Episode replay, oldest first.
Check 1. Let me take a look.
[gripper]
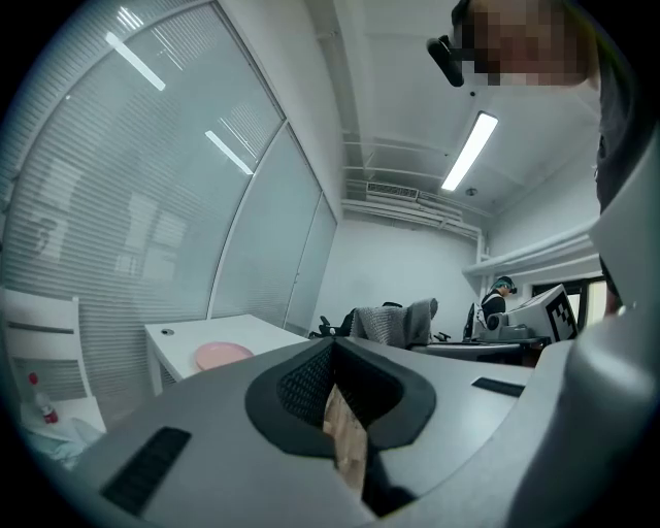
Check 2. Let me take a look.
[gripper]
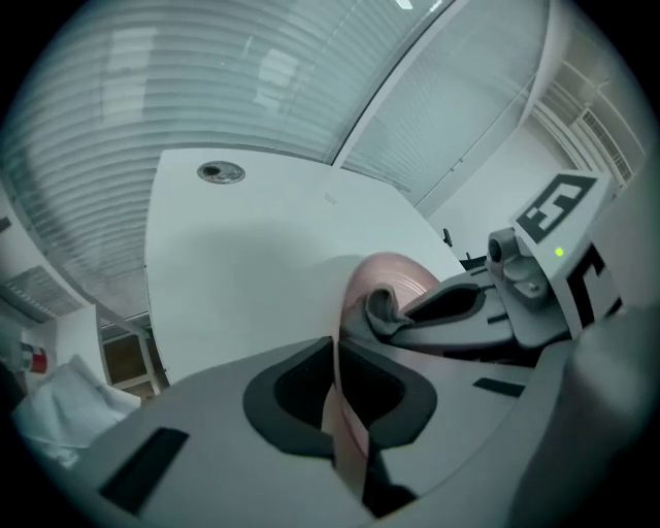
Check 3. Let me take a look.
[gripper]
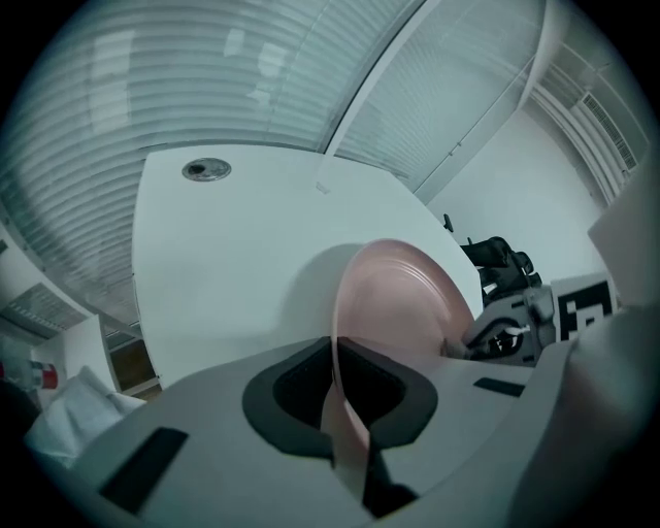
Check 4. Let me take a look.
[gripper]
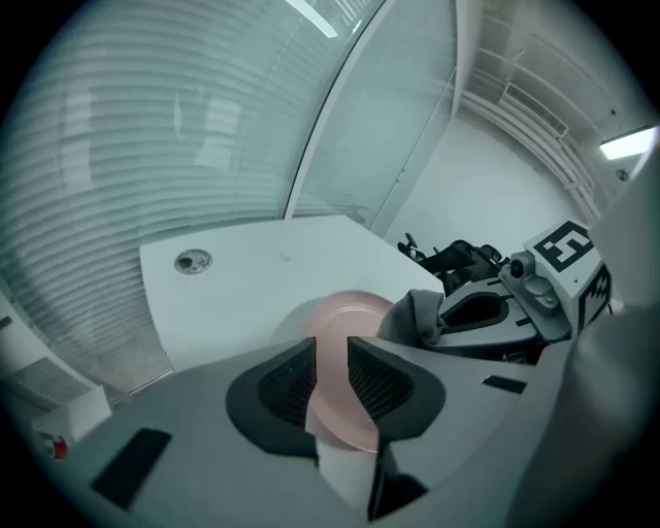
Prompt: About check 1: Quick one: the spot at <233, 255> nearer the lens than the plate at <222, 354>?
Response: nope

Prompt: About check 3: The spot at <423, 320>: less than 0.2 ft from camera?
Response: nope

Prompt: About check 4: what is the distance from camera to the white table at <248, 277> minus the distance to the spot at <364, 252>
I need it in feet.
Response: -0.9 ft

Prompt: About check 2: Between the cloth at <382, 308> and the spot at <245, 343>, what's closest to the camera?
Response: the spot at <245, 343>

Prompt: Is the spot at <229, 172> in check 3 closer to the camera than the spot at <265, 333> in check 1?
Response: yep

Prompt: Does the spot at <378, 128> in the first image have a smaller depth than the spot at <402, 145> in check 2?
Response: nope

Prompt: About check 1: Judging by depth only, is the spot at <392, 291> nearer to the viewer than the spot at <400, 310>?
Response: nope

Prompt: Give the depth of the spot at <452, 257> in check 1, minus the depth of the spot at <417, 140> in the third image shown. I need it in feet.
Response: 6.9 ft

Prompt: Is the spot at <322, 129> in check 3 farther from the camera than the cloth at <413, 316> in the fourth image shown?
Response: yep

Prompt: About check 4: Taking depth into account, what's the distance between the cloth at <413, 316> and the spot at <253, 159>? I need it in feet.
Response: 1.3 ft

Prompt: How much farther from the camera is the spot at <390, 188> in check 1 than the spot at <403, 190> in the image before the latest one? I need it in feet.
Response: 6.1 ft

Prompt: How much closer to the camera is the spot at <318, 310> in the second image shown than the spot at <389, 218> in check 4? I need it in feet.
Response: 5.6 ft

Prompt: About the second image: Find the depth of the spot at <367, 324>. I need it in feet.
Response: 0.4 ft

